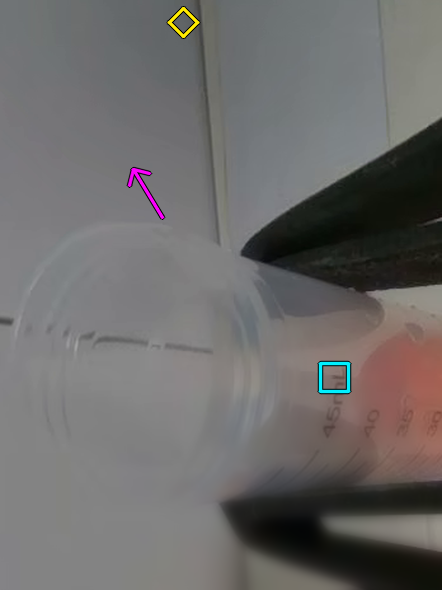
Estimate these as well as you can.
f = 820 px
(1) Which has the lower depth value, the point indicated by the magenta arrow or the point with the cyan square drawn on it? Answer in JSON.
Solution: {"value": "point with the cyan square drawn on it"}
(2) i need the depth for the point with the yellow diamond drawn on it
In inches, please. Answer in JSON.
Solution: {"value_in": 19.8}
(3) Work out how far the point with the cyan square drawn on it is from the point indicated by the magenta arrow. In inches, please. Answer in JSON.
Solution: {"value_in": 14.1}
